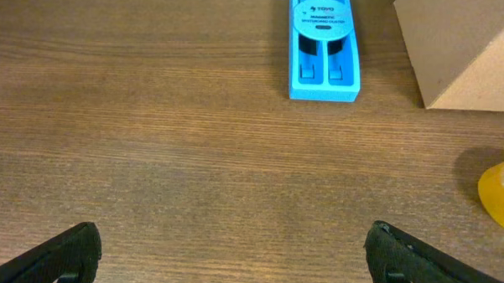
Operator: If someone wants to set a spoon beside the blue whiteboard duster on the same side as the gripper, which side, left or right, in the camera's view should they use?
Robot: Left.
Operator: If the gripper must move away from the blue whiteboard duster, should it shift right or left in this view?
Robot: Left.
